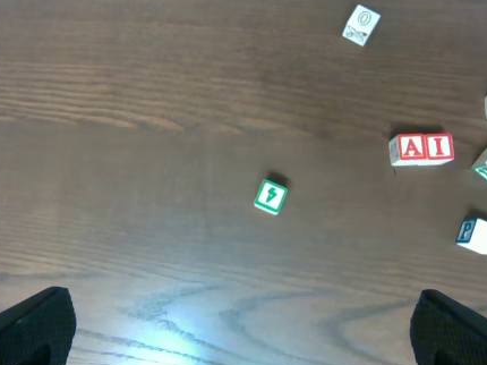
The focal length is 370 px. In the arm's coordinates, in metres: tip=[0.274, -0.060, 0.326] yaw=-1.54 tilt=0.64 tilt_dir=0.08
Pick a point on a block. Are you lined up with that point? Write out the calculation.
Block: pixel (479, 238)
Going straight down, the gripper lands at: (246, 259)
Error right in the picture ≈ 0.247 m
Error up in the picture ≈ 0.026 m
Picture right, in the arm's axes = (cos(yaw), sin(yaw)) = (cos(-1.54), sin(-1.54)) = (0.031, -1.000)
Picture up, in the arm's axes = (-sin(yaw), cos(yaw)) = (1.000, 0.031)
Move = error right · picture right + error up · picture up = 0.247 · (0.031, -1.000) + 0.026 · (1.000, 0.031) = (0.034, -0.246) m
Target = tip + move = (0.274, -0.060) + (0.034, -0.246) = (0.308, -0.306) m
Length of the move = √(0.034² + (-0.246)²) = 0.248 m
Lined up (within 0.02 m)? 0.248 ≥ 0.02, so no
